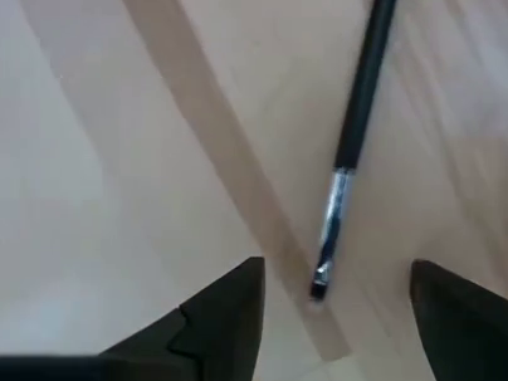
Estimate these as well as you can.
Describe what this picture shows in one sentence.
A thin paintbrush with a black handle and a silver ferrule lies on a pale wood-look surface, with the dark fingers of a gripper at the bottom edge.

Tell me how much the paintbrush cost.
Can't tell from the photo.

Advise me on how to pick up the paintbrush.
Grip the handle gently, avoiding the bristles.

Which ways, and how much each, should the gripper shift so its fingertips land on the thin paintbrush at (x=355, y=128) (meters)?
0.003 to the right, 0.037 up and 0.011 forward

